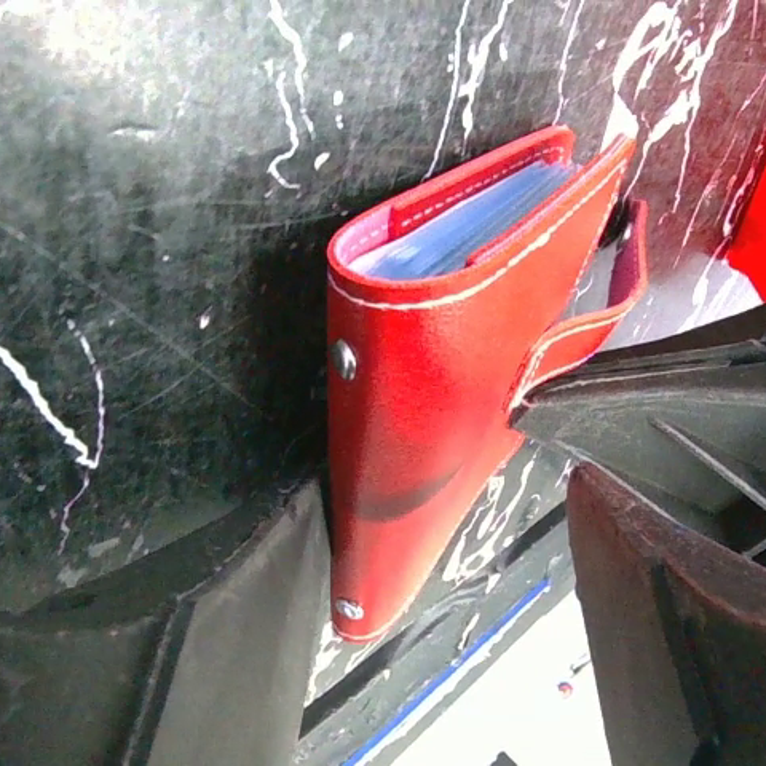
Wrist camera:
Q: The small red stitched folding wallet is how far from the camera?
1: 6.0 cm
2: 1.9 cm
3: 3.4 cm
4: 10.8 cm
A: 4
